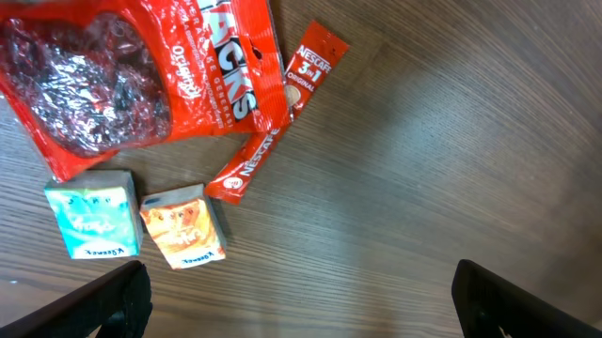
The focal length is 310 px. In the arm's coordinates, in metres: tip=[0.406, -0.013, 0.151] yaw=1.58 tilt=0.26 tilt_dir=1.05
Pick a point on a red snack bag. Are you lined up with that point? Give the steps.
Red snack bag: at (133, 73)
Spot straight below the gripper: (254, 106)
Error right in the image: about -0.066 m
Error up in the image: about 0.033 m
Image right, in the arm's axes = (cos(yaw), sin(yaw)) = (cos(1.58), sin(1.58)) = (-0.009, 1.000)
Image up, in the arm's axes = (-sin(yaw), cos(yaw)) = (-1.000, -0.009)
Move = error right * image right + error up * image up = -0.066 * (-0.009, 1.000) + 0.033 * (-1.000, -0.009) = (-0.032, -0.066) m
Target = tip + move = (0.406, -0.013) + (-0.032, -0.066) = (0.374, -0.079) m
Length of the move = sqrt((-0.032)^2 + (-0.066)^2) = 0.073 m
Lined up (within 0.02 m)? 0.073 >= 0.02, so no
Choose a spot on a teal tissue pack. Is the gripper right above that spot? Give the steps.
Teal tissue pack: at (92, 202)
Spot straight below the gripper: (254, 106)
Error right in the image: about -0.122 m
Error up in the image: about -0.059 m
Image right, in the arm's axes = (cos(yaw), sin(yaw)) = (cos(1.58), sin(1.58)) = (-0.009, 1.000)
Image up, in the arm's axes = (-sin(yaw), cos(yaw)) = (-1.000, -0.009)
Move = error right * image right + error up * image up = -0.122 * (-0.009, 1.000) + (-0.059) * (-1.000, -0.009) = (0.060, -0.121) m
Target = tip + move = (0.406, -0.013) + (0.060, -0.121) = (0.466, -0.134) m
Length of the move = sqrt(0.060^2 + (-0.121)^2) = 0.135 m
Lined up (within 0.02 m)? 0.135 >= 0.02, so no
